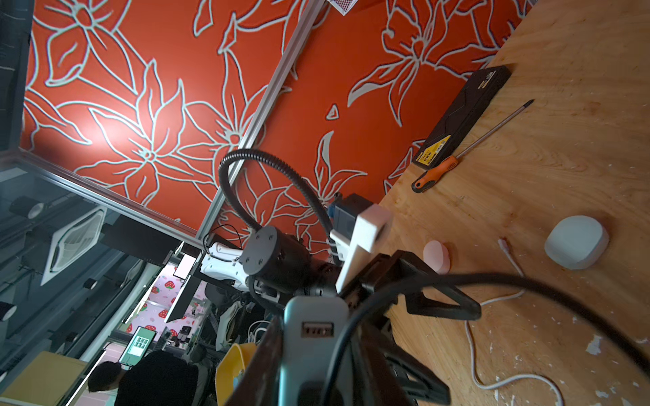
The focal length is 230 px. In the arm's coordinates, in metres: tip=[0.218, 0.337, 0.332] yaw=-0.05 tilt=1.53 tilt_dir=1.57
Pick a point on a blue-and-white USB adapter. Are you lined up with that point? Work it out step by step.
Blue-and-white USB adapter: at (308, 313)
Spot straight below the gripper: (319, 327)
Error right in the image ~ 0.005 m, ignoring height (the point only appears left of the landing spot because of the viewpoint)
Error up in the image ~ -0.001 m
Image right, in the arm's axes = (cos(yaw), sin(yaw)) = (cos(-0.05), sin(-0.05)) = (0.999, -0.050)
Image up, in the arm's axes = (-sin(yaw), cos(yaw)) = (0.050, 0.999)
Move = error right * image right + error up * image up = 0.005 * (0.999, -0.050) + (-0.001) * (0.050, 0.999) = (0.005, -0.001) m
Goal = tip + move = (0.218, 0.337) + (0.005, -0.001) = (0.223, 0.336) m
Length of the move = sqrt(0.005**2 + (-0.001)**2) = 0.005 m
Lined up (within 0.02 m)? 0.005 < 0.02, so yes
